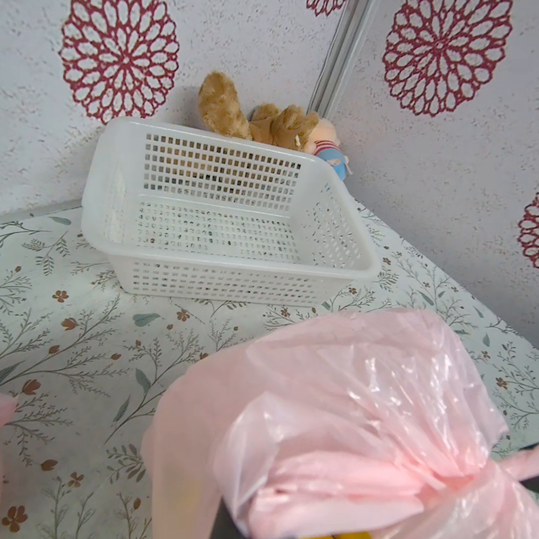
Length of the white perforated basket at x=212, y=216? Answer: 35.3 cm
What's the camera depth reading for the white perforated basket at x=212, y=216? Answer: 55.6 cm
